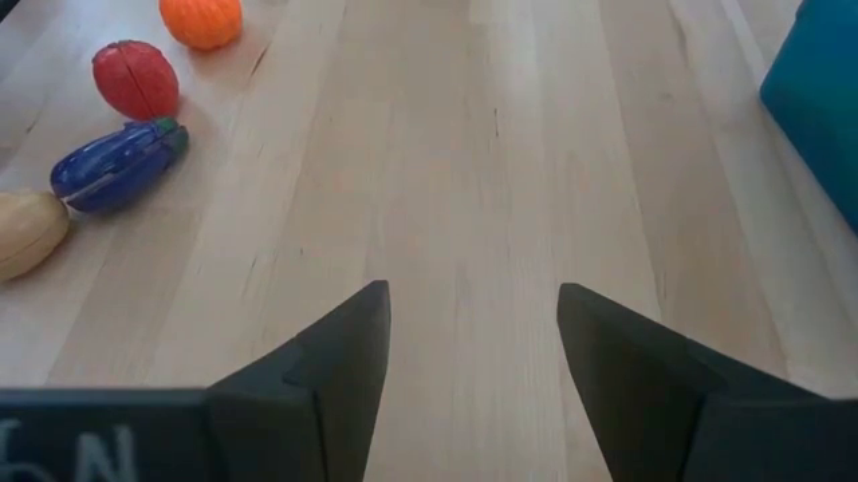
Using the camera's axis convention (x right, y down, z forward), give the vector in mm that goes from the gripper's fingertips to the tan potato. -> (-207, -31, 107)
